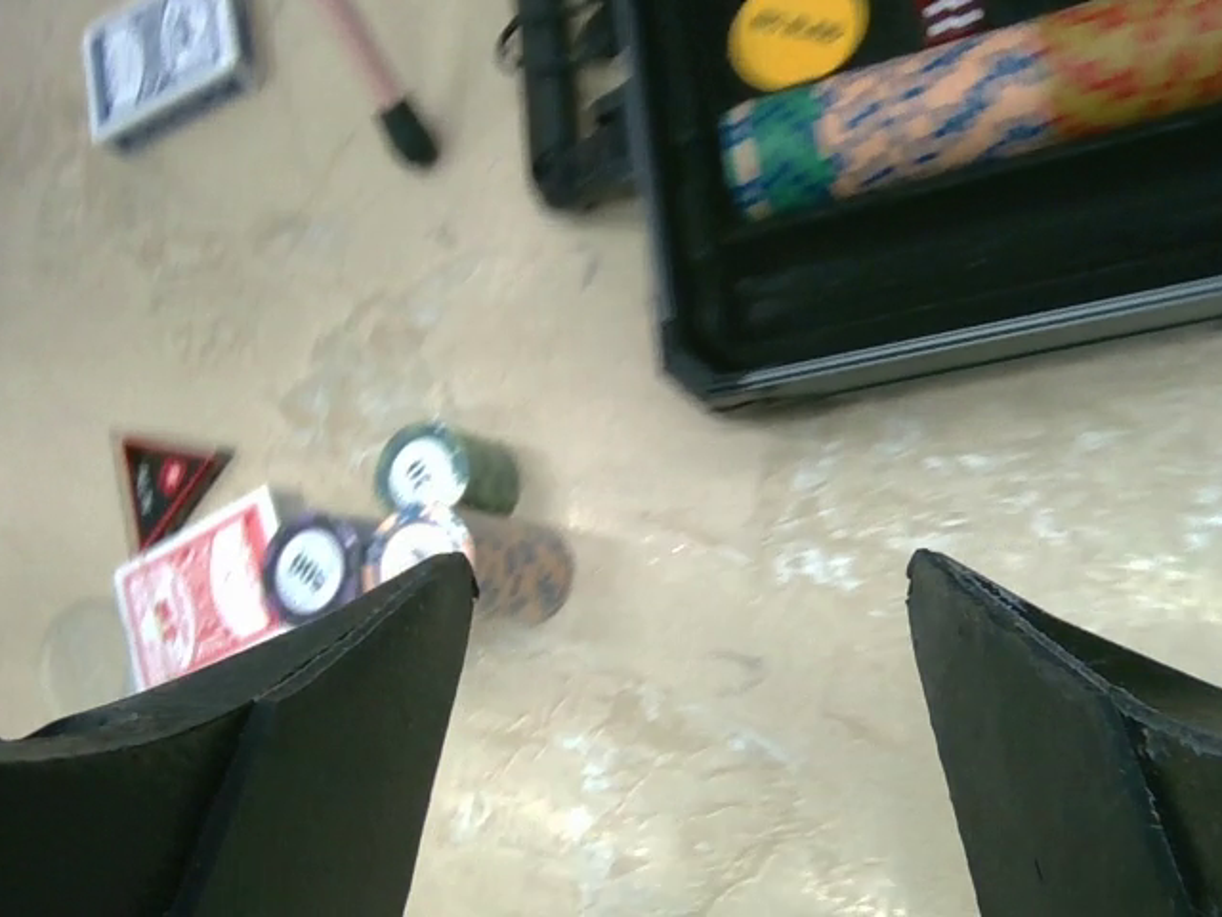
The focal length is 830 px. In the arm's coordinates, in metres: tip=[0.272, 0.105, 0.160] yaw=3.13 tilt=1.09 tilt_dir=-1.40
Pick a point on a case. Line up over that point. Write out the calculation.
Case: pixel (1196, 218)
Spot straight below the gripper: (823, 645)
Offset right in the image ≈ 0.126 m
Offset up in the image ≈ 0.127 m
Image right, in the arm's axes = (cos(yaw), sin(yaw)) = (cos(3.13), sin(3.13)) = (-1.000, 0.012)
Image up, in the arm's axes = (-sin(yaw), cos(yaw)) = (-0.012, -1.000)
Move = offset right × image right + offset up × image up = 0.126 × (-1.000, 0.012) + 0.127 × (-0.012, -1.000) = (-0.128, -0.125) m
Goal = tip + move = (0.272, 0.105) + (-0.128, -0.125) = (0.144, -0.020) m
Length of the move = √((-0.128)² + (-0.125)²) = 0.179 m
Already lined up (within 0.02 m)? 0.179 ≥ 0.02, so no
